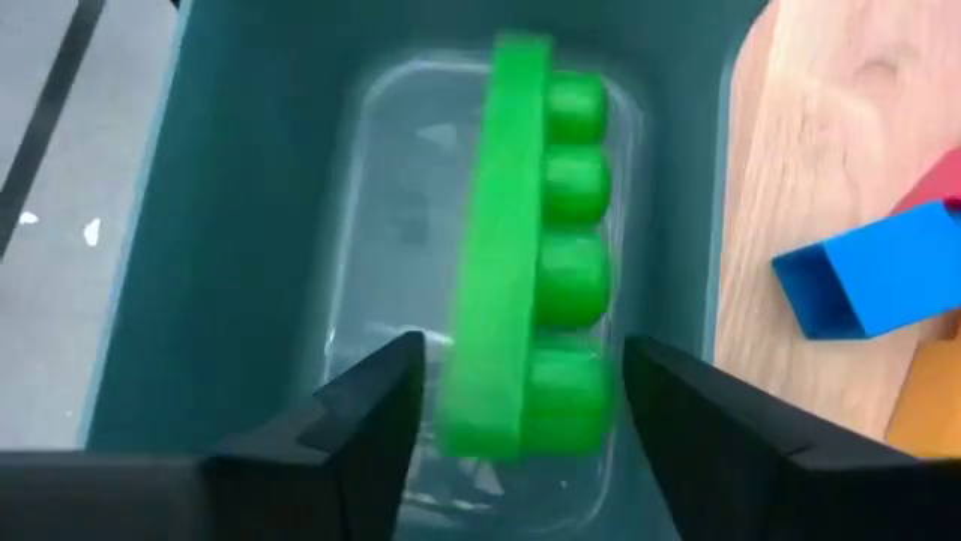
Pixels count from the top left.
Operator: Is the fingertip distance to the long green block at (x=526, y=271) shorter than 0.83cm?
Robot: no
